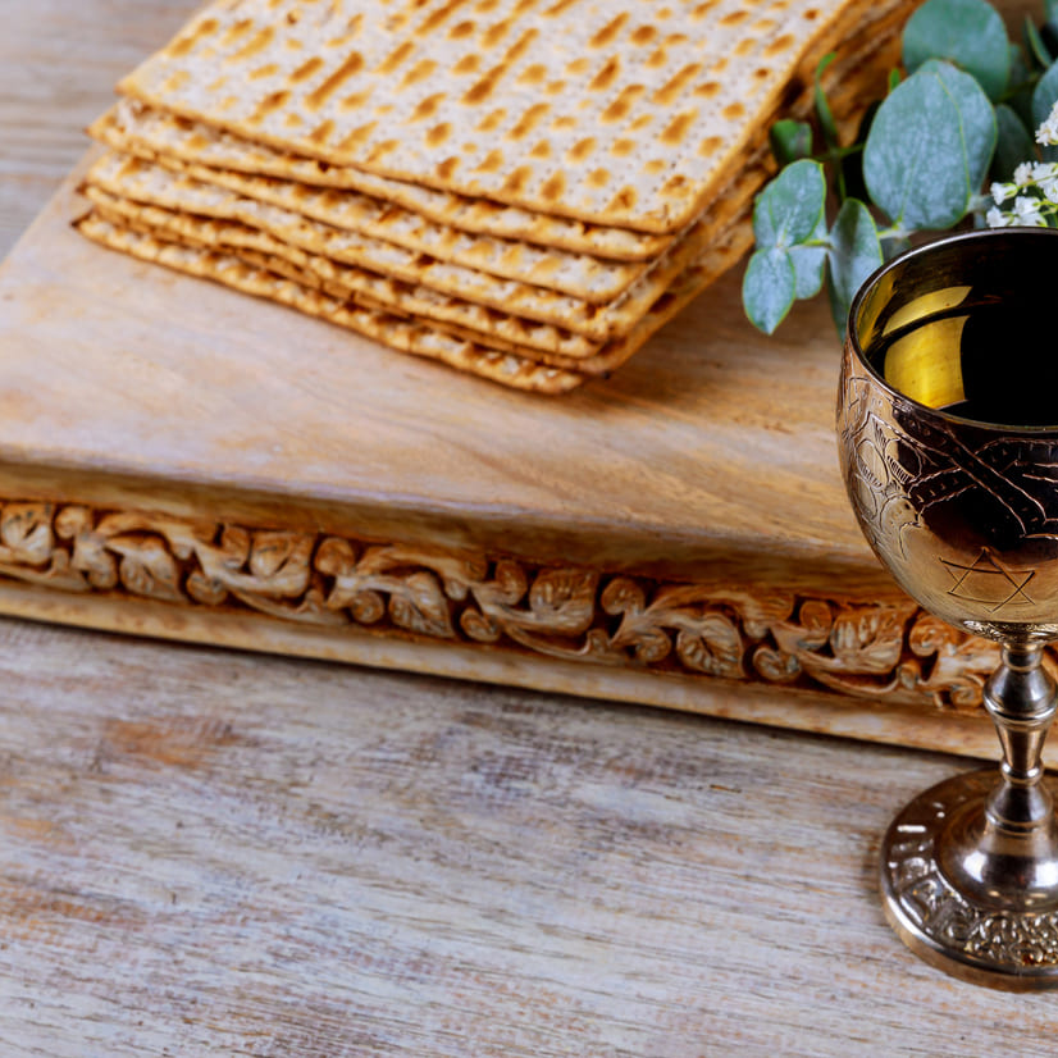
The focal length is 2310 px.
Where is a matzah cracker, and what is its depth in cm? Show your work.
Position in the image: (414, 263)
Opposite edges: (92, 185), (667, 282)
Span in the image = √((667 − 92)² + (282 − 185)²) = 583 px
Physical span ≈ 14.7 cm
Distance from the camera = focal length × physical span ÷ span in the image = 2310 × 14.7 ÷ 583 = 58.2 cm
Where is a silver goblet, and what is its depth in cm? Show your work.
Position in the image: (1026, 560)
Opposite edges: (1020, 984), (1026, 228)
Span in the image = √((1026 − 1020)² + (984 − 228)²) = 756 px
Physical span ≈ 15.6 cm
Distance from the camera = focal length × physical span ÷ span in the image = 2310 × 15.6 ÷ 756 = 47.7 cm
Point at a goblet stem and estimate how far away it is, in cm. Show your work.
Position in the image: (1017, 858)
Opposite edges: (1008, 647), (1027, 988)
Span in the image = √((1027 − 1008)² + (988 − 647)²) = 342 px
Physical span ≈ 7.6 cm
Distance from the camera = focal length × physical span ÷ span in the image = 2310 × 7.6 ÷ 342 = 51.3 cm
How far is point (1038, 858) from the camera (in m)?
0.513
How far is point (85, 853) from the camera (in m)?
0.534
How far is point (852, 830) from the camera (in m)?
0.532
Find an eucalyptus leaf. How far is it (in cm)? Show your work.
Position in the image: (930, 147)
Opposite edges: (907, 226), (952, 65)
Span in the image = √((952 − 907)² + (226 − 65)²) = 167 px
Physical span ≈ 4.0 cm
Distance from the camera = focal length × physical span ÷ span in the image = 2310 × 4.0 ÷ 167 = 55.3 cm
